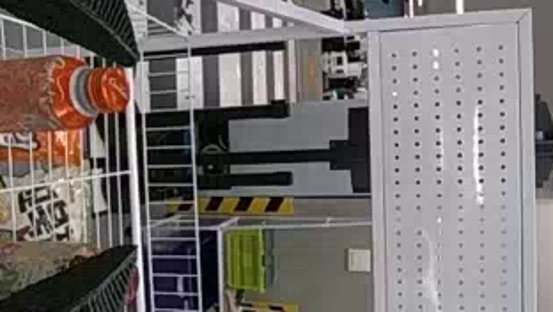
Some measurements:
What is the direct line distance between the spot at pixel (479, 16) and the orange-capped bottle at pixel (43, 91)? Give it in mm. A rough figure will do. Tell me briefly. About 462 mm, straight-line.
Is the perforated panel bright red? No, the perforated panel is light grey.
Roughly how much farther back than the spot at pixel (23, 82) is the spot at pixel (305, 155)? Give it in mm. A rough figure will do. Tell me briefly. The spot at pixel (305, 155) is 1125 mm farther back.
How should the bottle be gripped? Gently, around its body.
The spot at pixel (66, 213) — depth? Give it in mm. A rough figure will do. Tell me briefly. Roughly 553 mm from the viewpoint.
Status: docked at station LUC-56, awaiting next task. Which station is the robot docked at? The robot is docked at station LUC-56.
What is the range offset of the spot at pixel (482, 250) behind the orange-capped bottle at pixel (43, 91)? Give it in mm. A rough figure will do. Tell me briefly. 163 mm more distance.
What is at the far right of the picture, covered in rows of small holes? It is a light grey perforated metal panel.
